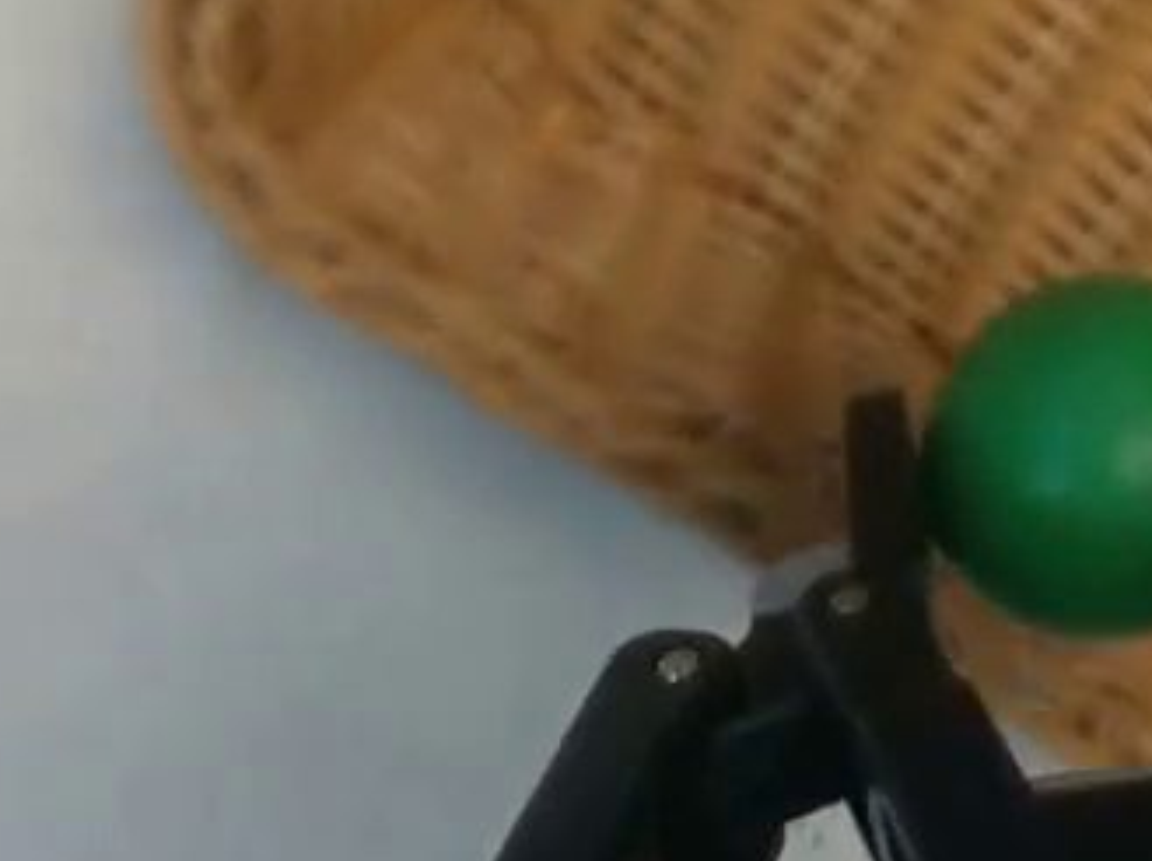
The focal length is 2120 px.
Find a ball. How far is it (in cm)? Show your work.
Location: (1101, 456)
Edges: (1099, 278), (1099, 635)
Size in pixels = 635 − 278 = 357 px
Real size ≈ 3.6 cm
Depth = focal length × real size / size in pixels = 2120 × 3.6 / 357 = 21.4 cm
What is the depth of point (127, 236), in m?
0.35
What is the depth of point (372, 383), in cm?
36.0
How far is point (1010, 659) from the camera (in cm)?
33.5
